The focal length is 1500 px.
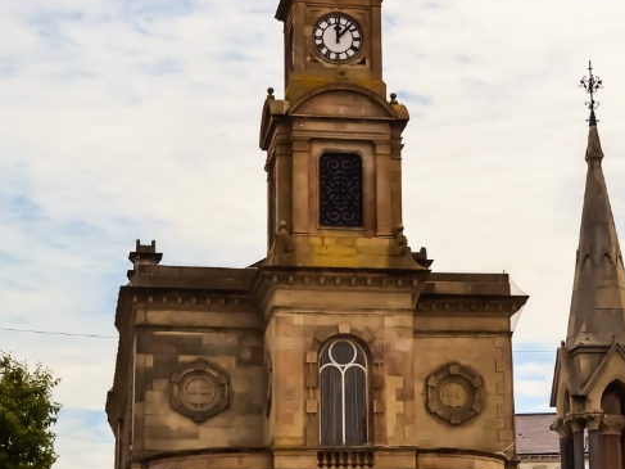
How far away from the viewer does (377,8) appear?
179 ft

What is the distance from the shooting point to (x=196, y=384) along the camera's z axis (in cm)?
5103

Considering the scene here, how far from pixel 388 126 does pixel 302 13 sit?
212 inches

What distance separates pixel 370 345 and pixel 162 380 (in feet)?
23.5

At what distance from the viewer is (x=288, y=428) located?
158 feet

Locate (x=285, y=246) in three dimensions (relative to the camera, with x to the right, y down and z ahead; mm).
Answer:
(-895, 388, 50318)

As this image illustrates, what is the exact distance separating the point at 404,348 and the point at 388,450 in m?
3.68

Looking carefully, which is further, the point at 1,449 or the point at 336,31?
the point at 336,31

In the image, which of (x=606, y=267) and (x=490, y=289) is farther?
(x=490, y=289)

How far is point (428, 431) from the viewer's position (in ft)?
173

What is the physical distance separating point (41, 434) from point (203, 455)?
584 inches

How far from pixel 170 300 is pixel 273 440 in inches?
256

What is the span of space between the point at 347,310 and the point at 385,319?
133 centimetres

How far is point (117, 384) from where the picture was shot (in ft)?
234

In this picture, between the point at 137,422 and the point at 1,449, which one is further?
the point at 137,422

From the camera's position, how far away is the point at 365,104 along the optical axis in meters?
52.6

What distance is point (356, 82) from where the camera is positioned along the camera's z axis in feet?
174

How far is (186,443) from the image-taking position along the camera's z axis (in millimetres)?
50501

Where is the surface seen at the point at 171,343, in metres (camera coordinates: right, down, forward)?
(-4.76, 3.69, 51.08)

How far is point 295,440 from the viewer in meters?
48.0

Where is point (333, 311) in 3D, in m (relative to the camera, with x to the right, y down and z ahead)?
(0.68, 2.54, 49.35)
